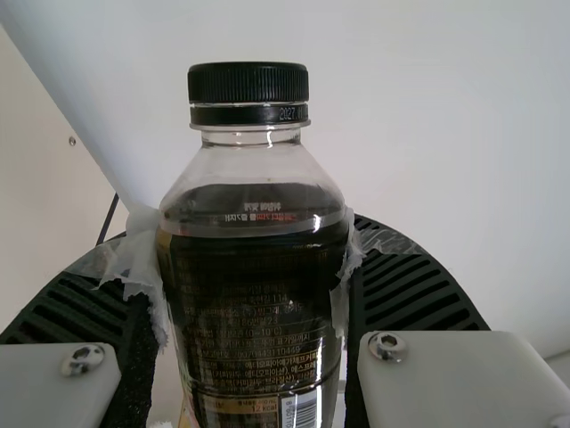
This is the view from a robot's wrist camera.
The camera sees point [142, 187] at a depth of 70.4cm.
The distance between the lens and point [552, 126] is 56.2cm.
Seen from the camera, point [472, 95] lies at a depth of 53.2cm.
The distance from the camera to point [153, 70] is 54.4cm.
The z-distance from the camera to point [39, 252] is 51.4cm.
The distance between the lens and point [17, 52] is 46.3cm.
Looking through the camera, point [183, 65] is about 52.4cm away.
